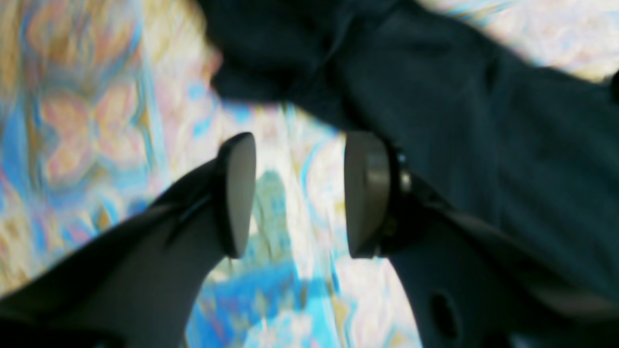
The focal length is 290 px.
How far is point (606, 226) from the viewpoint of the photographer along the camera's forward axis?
9.99 inches

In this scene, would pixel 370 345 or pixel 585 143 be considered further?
pixel 585 143

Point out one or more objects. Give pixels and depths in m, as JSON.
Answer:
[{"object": "shirt", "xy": [498, 135], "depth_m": 0.263}]

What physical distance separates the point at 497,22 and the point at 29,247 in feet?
1.417

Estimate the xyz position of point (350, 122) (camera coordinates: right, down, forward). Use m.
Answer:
(0.034, -0.043, 0.243)

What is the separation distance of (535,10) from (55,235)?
0.465 m

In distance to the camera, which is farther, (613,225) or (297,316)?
(613,225)

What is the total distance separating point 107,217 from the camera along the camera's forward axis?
0.204 meters

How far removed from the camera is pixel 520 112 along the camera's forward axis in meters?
0.270

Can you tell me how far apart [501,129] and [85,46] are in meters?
0.357

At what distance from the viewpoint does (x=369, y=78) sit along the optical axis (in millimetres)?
256

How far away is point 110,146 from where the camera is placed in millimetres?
213

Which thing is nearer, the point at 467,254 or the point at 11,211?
the point at 467,254

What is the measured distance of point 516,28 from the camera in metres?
0.286

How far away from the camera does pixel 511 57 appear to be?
0.911 ft

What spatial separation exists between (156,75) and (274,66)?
0.304ft

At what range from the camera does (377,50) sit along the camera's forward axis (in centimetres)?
26.4

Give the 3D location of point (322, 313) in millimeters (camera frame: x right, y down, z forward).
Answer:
(9, 100, 211)
